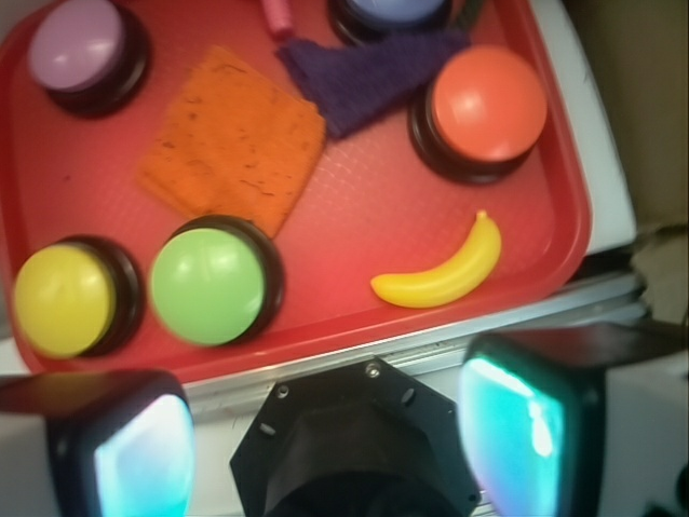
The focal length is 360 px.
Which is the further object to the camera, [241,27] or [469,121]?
[241,27]

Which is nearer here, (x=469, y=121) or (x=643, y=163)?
(x=469, y=121)

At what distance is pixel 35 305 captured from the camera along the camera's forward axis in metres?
0.21

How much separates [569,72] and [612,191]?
0.307ft

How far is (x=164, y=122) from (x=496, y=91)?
21.4 cm

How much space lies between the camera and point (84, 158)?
24.2cm

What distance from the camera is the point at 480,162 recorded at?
220 millimetres

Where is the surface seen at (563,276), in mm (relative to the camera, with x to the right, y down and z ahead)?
(144, 12, 233)

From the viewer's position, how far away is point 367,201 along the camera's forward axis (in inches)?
9.69

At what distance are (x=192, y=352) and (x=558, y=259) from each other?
259 millimetres

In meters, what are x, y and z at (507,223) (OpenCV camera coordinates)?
(0.113, -0.024, 0.250)

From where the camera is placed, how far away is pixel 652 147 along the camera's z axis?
234 mm

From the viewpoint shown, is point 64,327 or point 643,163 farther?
point 643,163

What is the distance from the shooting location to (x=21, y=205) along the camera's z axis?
240 millimetres

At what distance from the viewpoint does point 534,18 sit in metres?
0.23

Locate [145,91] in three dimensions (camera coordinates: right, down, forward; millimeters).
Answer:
(-143, -121, 243)

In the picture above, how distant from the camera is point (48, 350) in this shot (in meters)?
0.22

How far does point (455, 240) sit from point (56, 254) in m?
0.27

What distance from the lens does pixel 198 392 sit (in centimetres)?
23.8

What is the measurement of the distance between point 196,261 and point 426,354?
0.16 metres

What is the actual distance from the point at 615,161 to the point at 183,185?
311 millimetres
